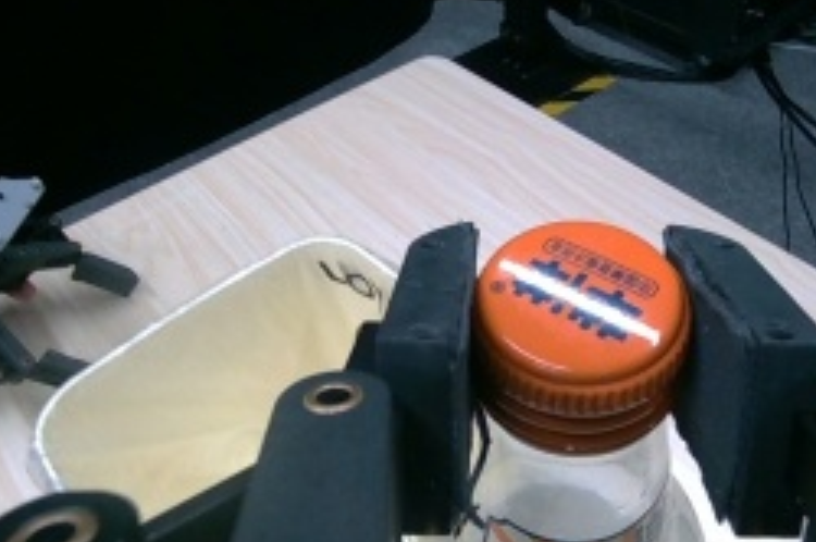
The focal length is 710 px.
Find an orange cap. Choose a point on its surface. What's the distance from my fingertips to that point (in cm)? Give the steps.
Where the fingertips would meet: pixel (564, 275), depth ≈ 11.2 cm
Orange cap: pixel (582, 318), depth ≈ 8.6 cm
Forward = object depth - fingertip depth = 8.6 - 11.2 = -2.6 cm
Right of the fingertips ≈ 0.0 cm
Down from the fingertips ≈ 0.4 cm
Straight-line distance = sqrt(forward^2 + right^2 + down^2) = sqrt((-2.6)^2 + 0.0^2 + 0.4^2) = 2.6 cm
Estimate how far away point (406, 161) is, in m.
0.63
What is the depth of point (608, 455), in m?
0.09
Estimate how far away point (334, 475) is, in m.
0.06
